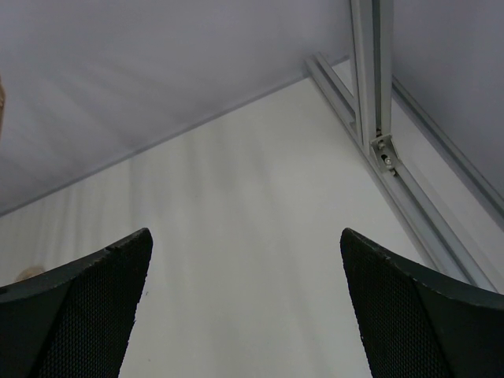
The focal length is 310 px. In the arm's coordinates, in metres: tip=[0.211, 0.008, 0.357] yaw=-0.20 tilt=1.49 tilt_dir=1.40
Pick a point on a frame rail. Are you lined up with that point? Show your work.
Frame rail: at (409, 197)
Spot straight below the gripper: (335, 345)
Gap right in the image ≈ 0.145 m
Gap up in the image ≈ 0.187 m
Image right, in the arm's axes = (cos(yaw), sin(yaw)) = (cos(-0.20), sin(-0.20)) = (0.980, -0.199)
Image up, in the arm's axes = (-sin(yaw), cos(yaw)) = (0.199, 0.980)
Move = gap right * image right + gap up * image up = 0.145 * (0.980, -0.199) + 0.187 * (0.199, 0.980) = (0.179, 0.154) m
Target = tip + move = (0.211, 0.008) + (0.179, 0.154) = (0.390, 0.162) m
Length of the move = sqrt(0.179^2 + 0.154^2) = 0.236 m
Lined up (within 0.02 m)? 0.236 >= 0.02, so no
